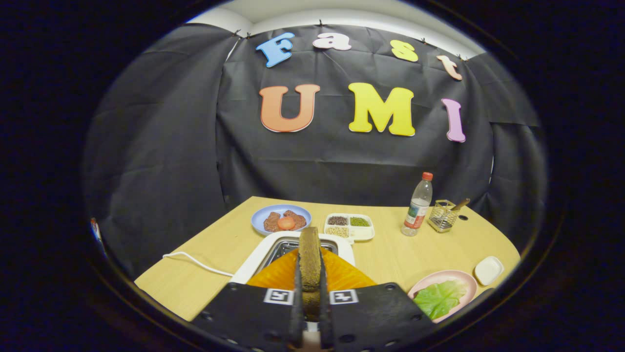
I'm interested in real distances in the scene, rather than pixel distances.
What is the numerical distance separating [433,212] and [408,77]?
2.767 feet

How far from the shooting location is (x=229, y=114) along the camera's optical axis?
667 mm

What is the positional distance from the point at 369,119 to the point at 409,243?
64.8cm

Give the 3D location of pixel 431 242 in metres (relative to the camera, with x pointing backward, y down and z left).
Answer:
(-0.363, 0.238, -0.370)

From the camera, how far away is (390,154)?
730 millimetres

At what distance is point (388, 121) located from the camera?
2.273 feet

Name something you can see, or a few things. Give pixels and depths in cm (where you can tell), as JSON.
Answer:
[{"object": "pink plate", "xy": [465, 278]}, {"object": "orange plate", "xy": [342, 274]}, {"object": "wire basket", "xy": [442, 215]}, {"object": "small white dish", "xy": [488, 269]}, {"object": "white cord", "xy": [196, 261]}, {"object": "blue plate", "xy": [261, 215], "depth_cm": 53.3}]

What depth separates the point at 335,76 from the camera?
654 mm

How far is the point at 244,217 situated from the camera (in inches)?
21.90

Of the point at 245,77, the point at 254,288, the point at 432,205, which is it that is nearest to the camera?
the point at 254,288

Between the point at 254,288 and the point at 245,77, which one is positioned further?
the point at 245,77

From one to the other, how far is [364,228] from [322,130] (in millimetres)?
532

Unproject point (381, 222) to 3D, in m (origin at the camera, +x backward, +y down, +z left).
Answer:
(-0.542, 0.193, -0.245)

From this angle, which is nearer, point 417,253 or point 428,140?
point 417,253

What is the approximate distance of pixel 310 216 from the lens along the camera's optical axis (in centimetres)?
51.6

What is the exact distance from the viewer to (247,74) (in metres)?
0.636

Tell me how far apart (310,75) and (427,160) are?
2.729ft

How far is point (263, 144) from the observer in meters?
0.749
